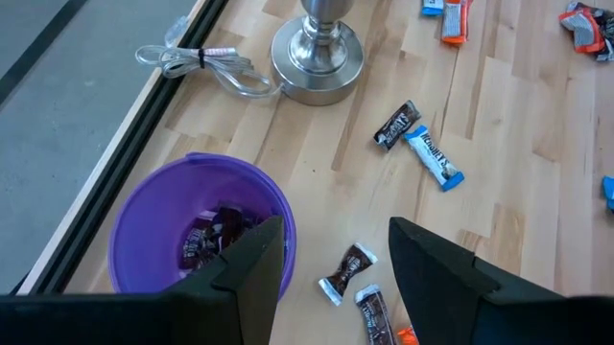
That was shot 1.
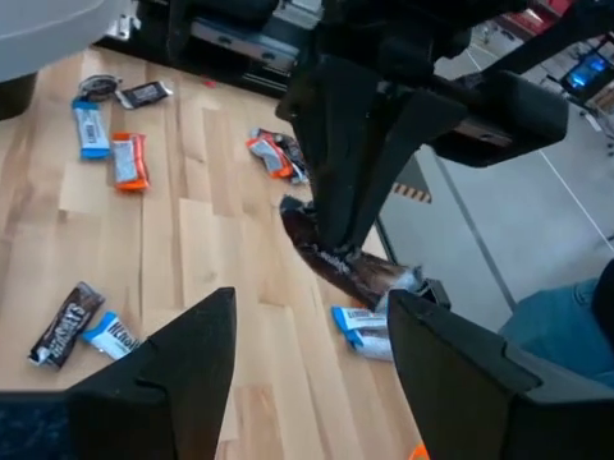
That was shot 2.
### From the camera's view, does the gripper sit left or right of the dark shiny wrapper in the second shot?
Right.

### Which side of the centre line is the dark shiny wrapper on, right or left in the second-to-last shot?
Right.

